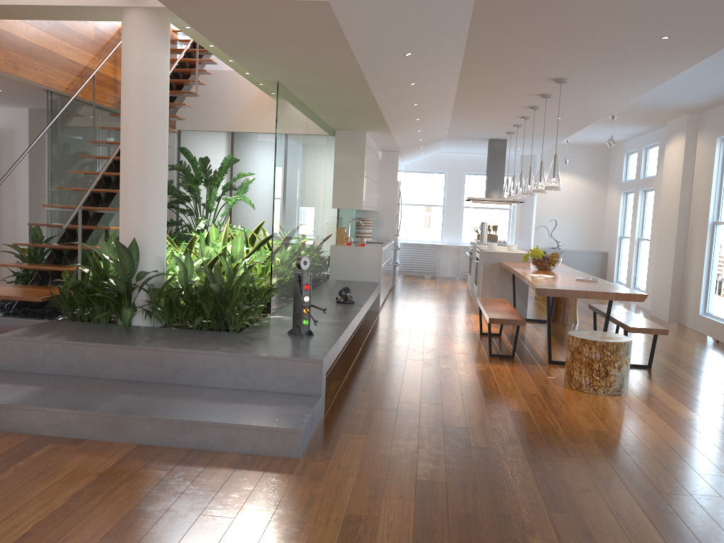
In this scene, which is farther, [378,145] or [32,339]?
[378,145]

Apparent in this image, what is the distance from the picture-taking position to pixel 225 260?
5060mm

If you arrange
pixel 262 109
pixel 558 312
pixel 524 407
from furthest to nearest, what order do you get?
pixel 262 109 → pixel 558 312 → pixel 524 407

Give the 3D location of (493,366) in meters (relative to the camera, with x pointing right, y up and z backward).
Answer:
(1.12, -0.81, -5.34)

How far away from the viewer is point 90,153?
680 cm

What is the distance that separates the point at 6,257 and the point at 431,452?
6904 mm

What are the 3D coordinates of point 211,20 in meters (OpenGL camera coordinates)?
(-0.84, 1.39, -3.47)

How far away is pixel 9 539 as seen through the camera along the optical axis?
2294mm

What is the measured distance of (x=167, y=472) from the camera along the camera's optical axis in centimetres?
293

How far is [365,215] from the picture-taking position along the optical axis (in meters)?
10.5

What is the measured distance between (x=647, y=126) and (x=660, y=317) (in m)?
2.85

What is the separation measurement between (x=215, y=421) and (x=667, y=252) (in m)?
7.21

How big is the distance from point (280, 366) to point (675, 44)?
3494 mm

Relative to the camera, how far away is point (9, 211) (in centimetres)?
797

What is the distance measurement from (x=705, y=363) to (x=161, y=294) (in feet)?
16.0

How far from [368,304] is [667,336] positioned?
3.52 m

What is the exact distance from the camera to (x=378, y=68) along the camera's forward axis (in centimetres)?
458

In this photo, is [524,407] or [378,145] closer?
[524,407]

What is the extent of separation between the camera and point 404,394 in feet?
14.4

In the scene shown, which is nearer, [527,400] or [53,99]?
[527,400]

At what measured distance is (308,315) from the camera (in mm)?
4418

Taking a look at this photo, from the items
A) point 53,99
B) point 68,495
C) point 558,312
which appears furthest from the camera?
point 558,312

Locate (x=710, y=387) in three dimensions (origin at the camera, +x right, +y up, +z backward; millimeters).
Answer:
(2781, -921, -4998)
